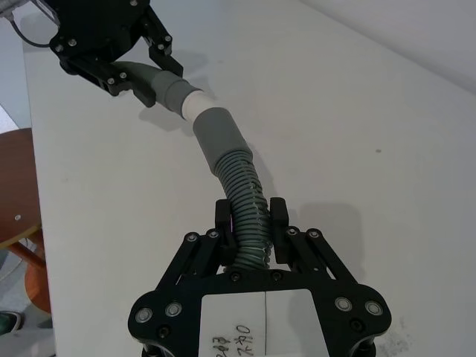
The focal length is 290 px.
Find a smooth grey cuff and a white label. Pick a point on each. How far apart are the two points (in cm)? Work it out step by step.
Smooth grey cuff: at (216, 129), depth ≈ 18.5 cm
White label: at (275, 323), depth ≈ 10.1 cm
Difference in the image plane ≈ 8.6 cm
Depth difference = 18.5 - 10.1 = 8.4 cm
Total distance = √(difference in the image plane² + depth difference²) = √(8.6² + 8.4²) = 12.0 cm
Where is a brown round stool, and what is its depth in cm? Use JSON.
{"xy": [20, 217], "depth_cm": 63.5}
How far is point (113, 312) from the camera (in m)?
0.235
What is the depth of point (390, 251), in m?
0.233
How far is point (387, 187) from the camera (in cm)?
26.7
